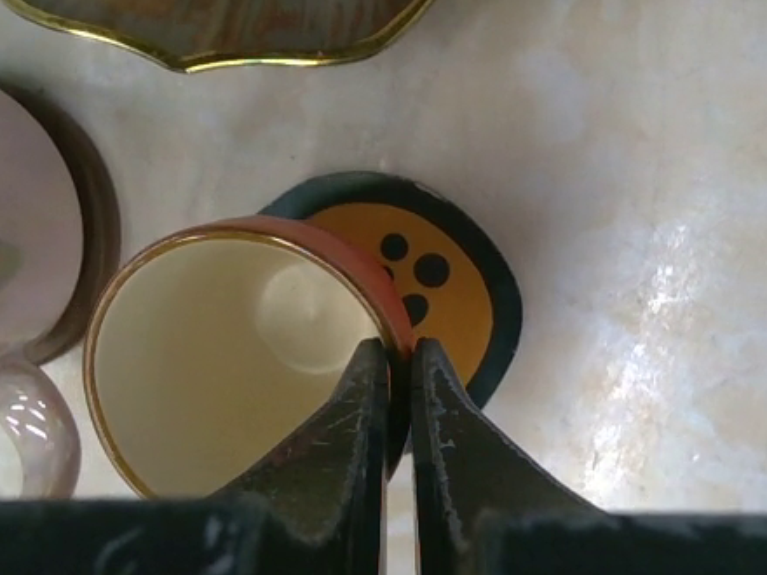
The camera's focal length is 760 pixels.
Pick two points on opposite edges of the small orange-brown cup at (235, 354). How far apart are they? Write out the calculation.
Real size ≈ 6.4 cm
Opposite edges: (84, 375), (411, 330)
Size in the image = √((411 − 84)² + (375 − 330)²) = 330 px
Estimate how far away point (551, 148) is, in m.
0.199
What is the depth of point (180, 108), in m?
0.214
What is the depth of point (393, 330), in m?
0.136
